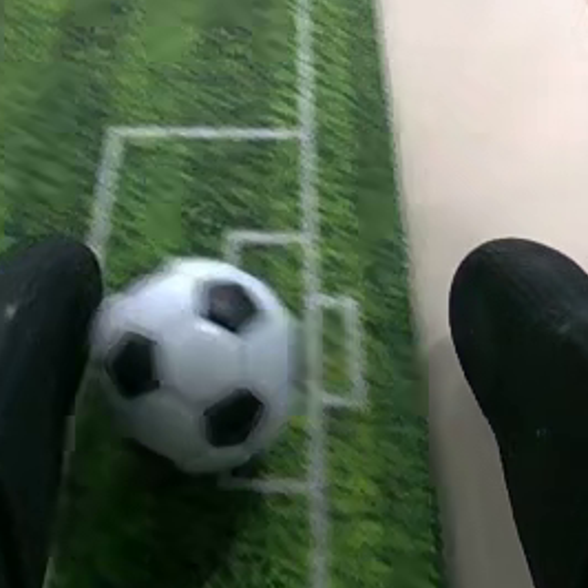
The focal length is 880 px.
Q: Could you tell me the width of the soccer ball @ (197, 365)? Round it. Say it as you would aloud.
A: two centimetres
Q: Say the depth of the soccer ball @ (197, 365). Round it. Say it as you would aloud.
A: nine centimetres
